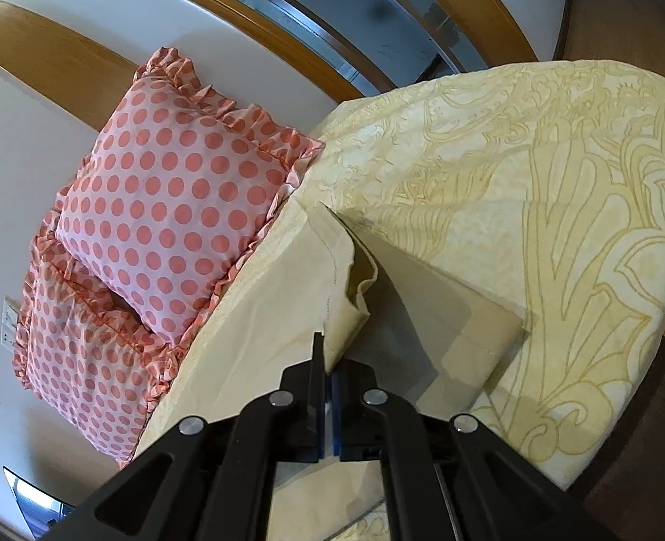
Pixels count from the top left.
nearer item, the surface at (x=397, y=73) vs the surface at (x=294, y=172) - The surface at (x=294, y=172)
the surface at (x=360, y=475) depth - 0.102 metres
camera-to-surface at (x=553, y=342) distance - 0.078 metres
the surface at (x=423, y=69) distance to camera - 1.969 metres
sensor-to-surface at (x=277, y=65) distance - 0.509 metres
the surface at (x=389, y=330) depth estimate - 0.130 metres
